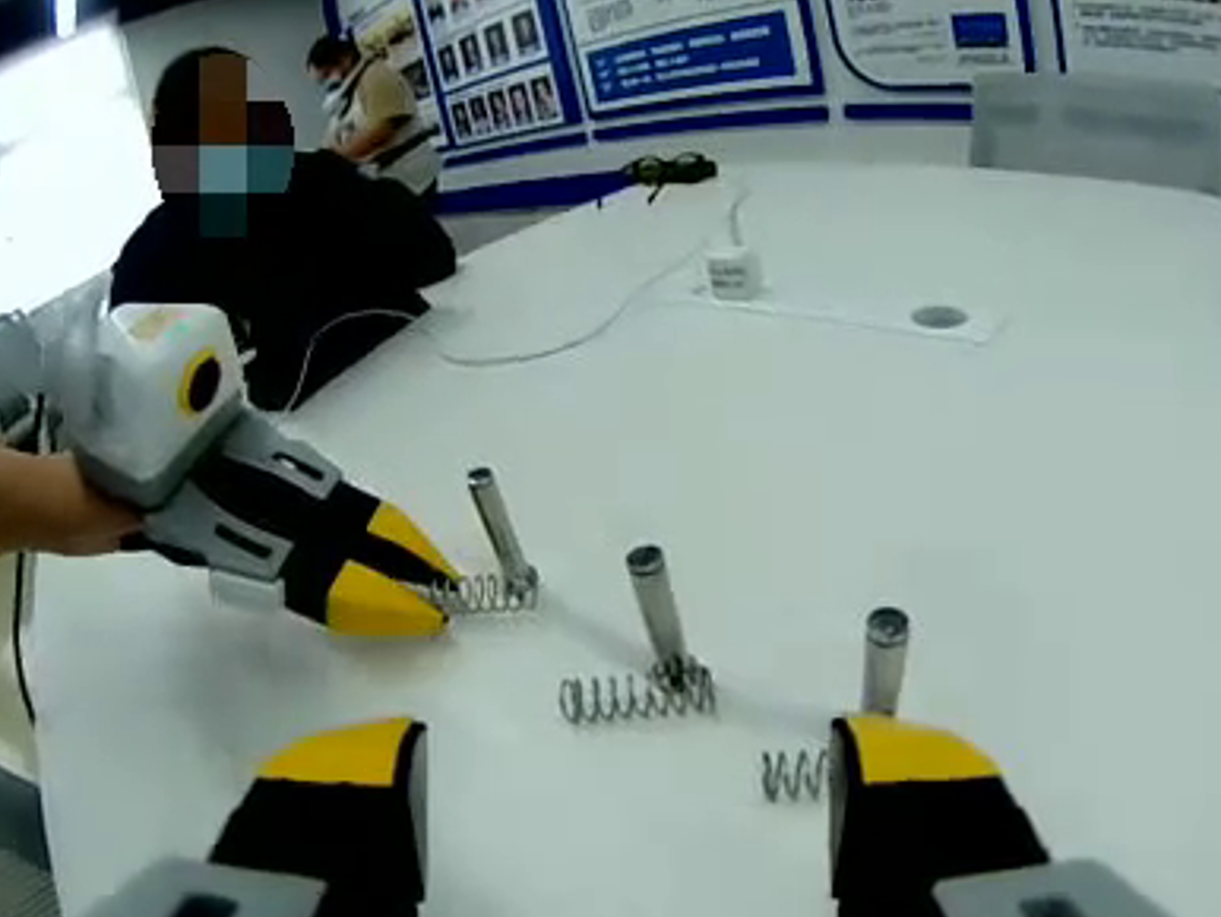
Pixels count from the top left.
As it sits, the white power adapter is 3.9 cm tall.
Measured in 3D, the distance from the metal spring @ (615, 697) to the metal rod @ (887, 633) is 10.2 cm.
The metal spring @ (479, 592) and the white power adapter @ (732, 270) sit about 33.6 cm from each other.
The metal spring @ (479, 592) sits 28.3 cm from the camera.
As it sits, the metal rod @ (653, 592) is 5.7 cm tall.
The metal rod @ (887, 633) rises 5.8 cm from the table.
